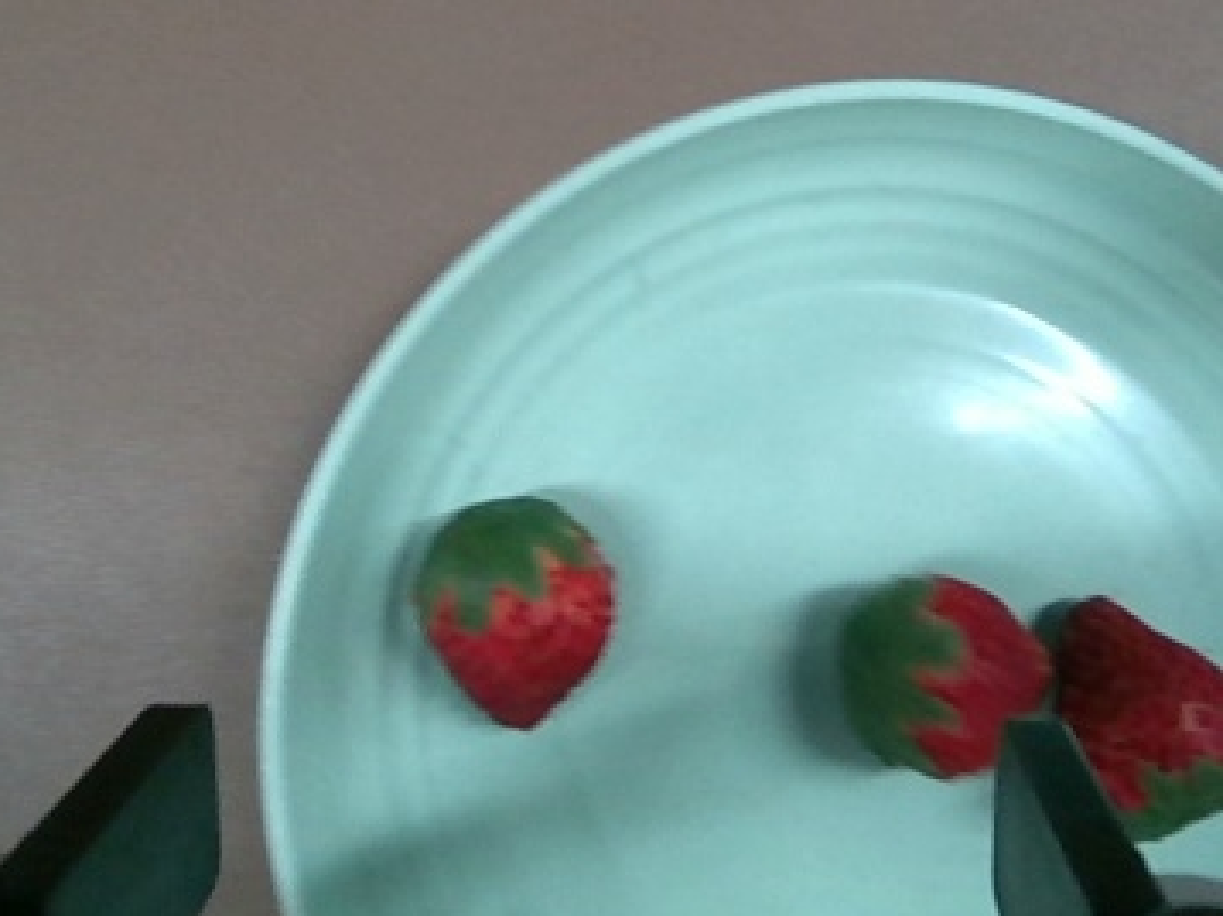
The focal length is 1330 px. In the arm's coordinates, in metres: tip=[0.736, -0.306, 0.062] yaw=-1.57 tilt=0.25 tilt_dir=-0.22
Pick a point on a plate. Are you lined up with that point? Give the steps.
Plate: at (828, 340)
Where the gripper would land: (612, 713)
Gap right in the image ≈ 0.038 m
Gap up in the image ≈ 0.062 m
Image right, in the arm's axes = (cos(yaw), sin(yaw)) = (cos(-1.57), sin(-1.57)) = (0.001, -1.000)
Image up, in the arm's axes = (-sin(yaw), cos(yaw)) = (1.000, 0.001)
Move = gap right × image right + gap up × image up = 0.038 × (0.001, -1.000) + 0.062 × (1.000, 0.001) = (0.062, -0.038) m
New position = tip + move = (0.736, -0.306) + (0.062, -0.038) = (0.798, -0.344) m
Length of the move = √(0.062² + (-0.038)²) = 0.073 m
Lined up (within 0.02 m)? 0.073 ≥ 0.02, so no
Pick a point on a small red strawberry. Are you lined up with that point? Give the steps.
Small red strawberry: at (517, 582)
Where the gripper would land: (612, 713)
Gap right in the image ≈ -0.014 m
Gap up in the image ≈ 0.023 m
Image right, in the arm's axes = (cos(yaw), sin(yaw)) = (cos(-1.57), sin(-1.57)) = (0.001, -1.000)
Image up, in the arm's axes = (-sin(yaw), cos(yaw)) = (1.000, 0.001)
Move = gap right × image right + gap up × image up = -0.014 × (0.001, -1.000) + 0.023 × (1.000, 0.001) = (0.023, 0.014) m
New position = tip + move = (0.736, -0.306) + (0.023, 0.014) = (0.759, -0.292) m
Length of the move = √(0.023² + 0.014²) = 0.027 m
Lined up (within 0.02 m)? 0.027 ≥ 0.02, so no
